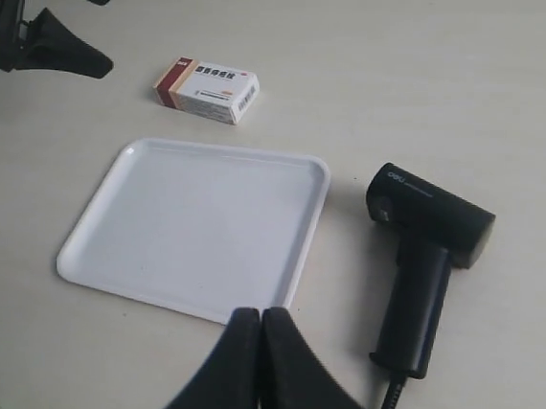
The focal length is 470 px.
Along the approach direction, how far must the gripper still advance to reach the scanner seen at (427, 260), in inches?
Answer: about 8.9 inches
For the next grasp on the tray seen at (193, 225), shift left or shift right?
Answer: left
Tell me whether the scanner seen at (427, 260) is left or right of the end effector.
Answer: right
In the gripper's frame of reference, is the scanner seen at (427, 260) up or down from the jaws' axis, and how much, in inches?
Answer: 3.5 inches down
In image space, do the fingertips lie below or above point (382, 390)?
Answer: above
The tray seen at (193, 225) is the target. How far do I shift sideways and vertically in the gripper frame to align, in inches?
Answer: 2.5 inches left; 4.4 inches down
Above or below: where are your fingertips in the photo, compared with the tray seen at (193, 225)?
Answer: below
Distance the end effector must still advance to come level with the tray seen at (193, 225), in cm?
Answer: about 35.5 centimetres
